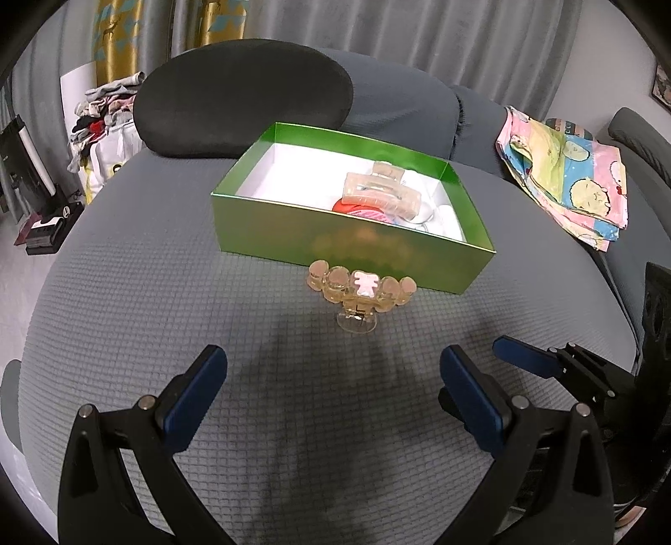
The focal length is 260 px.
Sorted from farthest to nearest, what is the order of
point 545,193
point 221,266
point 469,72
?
point 469,72
point 545,193
point 221,266

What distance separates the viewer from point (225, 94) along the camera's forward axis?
1.044 ft

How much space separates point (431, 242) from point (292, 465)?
21.0 cm

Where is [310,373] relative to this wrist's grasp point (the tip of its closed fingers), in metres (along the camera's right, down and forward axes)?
(-0.020, 0.041, 0.056)

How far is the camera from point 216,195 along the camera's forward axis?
0.20 meters

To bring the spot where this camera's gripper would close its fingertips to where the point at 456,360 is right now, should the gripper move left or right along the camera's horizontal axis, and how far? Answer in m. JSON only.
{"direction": "right", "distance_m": 0.049}

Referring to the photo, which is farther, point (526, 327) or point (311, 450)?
point (526, 327)

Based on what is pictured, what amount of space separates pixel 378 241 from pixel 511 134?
2.200 ft

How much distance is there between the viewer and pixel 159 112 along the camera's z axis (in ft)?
0.94

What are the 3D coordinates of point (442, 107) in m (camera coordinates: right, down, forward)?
(0.275, -0.434, 0.526)

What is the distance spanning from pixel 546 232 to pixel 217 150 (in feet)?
2.39

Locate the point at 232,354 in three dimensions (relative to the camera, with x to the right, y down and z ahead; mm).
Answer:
(-81, 62, 183)

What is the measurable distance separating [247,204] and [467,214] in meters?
0.25

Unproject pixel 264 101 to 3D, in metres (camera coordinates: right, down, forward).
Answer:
(-0.115, -0.276, 0.332)

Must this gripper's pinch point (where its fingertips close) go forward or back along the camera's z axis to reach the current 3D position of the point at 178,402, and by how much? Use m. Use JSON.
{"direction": "back", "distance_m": 0.067}

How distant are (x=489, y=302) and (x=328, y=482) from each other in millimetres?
258

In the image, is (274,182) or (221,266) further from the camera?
(274,182)

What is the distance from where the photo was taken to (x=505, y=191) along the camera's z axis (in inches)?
21.43

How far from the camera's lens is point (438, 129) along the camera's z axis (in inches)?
21.82

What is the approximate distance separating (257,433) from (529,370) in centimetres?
19.9

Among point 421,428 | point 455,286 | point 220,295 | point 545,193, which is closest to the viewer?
point 421,428

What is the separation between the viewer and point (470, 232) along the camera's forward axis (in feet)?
0.88

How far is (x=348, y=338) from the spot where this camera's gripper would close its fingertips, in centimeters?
8.5

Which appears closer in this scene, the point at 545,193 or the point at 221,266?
the point at 221,266

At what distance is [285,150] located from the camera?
1.164ft

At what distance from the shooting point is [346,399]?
0.583 ft

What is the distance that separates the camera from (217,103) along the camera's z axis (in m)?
0.32
